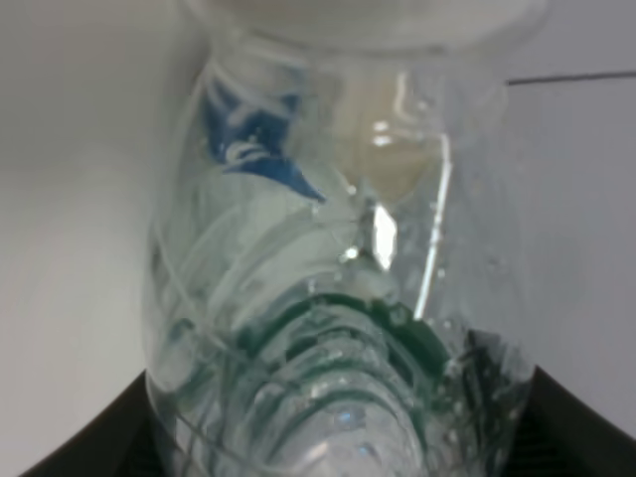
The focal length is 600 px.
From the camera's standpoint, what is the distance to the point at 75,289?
23.6 centimetres

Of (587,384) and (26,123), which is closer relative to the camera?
(26,123)

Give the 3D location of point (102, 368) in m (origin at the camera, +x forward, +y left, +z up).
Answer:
(0.251, 0.088, -0.052)

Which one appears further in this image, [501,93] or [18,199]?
[501,93]

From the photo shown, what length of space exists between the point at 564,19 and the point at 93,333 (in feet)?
0.818

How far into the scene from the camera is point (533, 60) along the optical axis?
280mm

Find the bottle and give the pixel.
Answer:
[328, 278]

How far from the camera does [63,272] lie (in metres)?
0.232

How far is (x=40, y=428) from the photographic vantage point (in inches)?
8.96

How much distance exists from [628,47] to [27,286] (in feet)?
0.911

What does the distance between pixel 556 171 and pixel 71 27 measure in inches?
8.77

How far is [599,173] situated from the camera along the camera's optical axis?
0.293 meters

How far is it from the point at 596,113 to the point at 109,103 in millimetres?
219

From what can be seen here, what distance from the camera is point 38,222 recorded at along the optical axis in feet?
0.726

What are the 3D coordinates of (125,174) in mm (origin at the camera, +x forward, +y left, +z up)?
(250, 79, 28)

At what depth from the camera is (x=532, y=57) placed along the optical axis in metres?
0.280

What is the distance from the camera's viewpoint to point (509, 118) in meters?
0.287
